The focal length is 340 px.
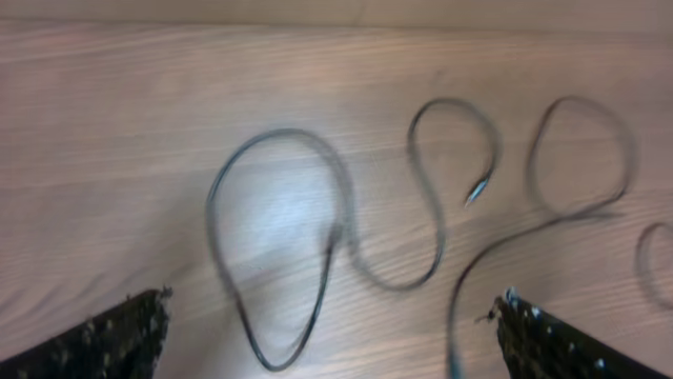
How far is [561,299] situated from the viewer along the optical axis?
1.471ft

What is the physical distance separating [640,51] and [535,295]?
465 mm

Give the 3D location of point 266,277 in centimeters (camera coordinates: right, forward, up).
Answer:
(-7.4, 35.4, -9.0)

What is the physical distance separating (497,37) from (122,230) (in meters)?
0.534

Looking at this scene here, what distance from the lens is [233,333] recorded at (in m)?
0.338

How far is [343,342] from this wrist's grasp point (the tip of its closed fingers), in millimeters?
299

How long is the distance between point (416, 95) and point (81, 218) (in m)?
0.391

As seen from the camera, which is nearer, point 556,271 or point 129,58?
point 129,58

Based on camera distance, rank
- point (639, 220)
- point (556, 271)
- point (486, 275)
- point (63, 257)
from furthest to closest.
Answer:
point (639, 220), point (556, 271), point (486, 275), point (63, 257)

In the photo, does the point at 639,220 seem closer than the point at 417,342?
No

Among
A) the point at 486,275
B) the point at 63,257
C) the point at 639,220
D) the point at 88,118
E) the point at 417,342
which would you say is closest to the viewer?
the point at 63,257

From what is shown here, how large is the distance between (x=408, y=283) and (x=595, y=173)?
343 millimetres

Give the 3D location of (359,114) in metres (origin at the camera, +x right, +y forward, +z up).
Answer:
(0.026, 0.411, 0.091)

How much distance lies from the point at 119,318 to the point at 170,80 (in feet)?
1.123

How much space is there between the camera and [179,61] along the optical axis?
1.194 feet

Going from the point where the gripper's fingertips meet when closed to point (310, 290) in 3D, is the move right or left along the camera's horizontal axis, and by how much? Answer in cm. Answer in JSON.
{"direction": "left", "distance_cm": 2.8}

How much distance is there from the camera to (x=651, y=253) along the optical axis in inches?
19.83

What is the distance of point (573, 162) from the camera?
0.490 meters

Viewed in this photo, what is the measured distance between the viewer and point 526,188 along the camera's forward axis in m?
0.461

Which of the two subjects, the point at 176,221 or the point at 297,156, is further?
the point at 297,156

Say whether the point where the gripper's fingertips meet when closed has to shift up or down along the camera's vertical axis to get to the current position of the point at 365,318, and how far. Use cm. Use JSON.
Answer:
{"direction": "down", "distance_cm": 10.7}

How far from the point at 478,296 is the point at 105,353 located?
16.59 inches

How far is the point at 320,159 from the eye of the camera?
38.9 centimetres

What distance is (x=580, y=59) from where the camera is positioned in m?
0.527

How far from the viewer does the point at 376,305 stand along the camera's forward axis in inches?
15.00

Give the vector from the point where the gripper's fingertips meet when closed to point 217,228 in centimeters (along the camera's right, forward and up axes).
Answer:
(-12.2, 25.3, -0.6)

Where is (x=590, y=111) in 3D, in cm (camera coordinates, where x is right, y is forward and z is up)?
(38.5, 51.5, 12.1)
